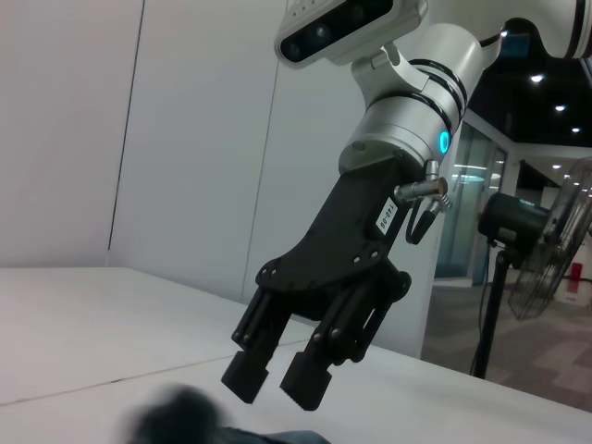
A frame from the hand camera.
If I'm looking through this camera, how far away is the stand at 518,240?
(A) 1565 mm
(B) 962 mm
A
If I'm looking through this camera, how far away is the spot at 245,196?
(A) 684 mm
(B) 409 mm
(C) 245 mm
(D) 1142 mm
D
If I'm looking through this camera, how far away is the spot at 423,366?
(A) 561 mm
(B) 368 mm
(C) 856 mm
C
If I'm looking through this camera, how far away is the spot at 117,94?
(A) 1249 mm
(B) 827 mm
A
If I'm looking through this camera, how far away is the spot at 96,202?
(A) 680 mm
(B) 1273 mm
B
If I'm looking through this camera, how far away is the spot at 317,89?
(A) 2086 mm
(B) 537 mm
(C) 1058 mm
C
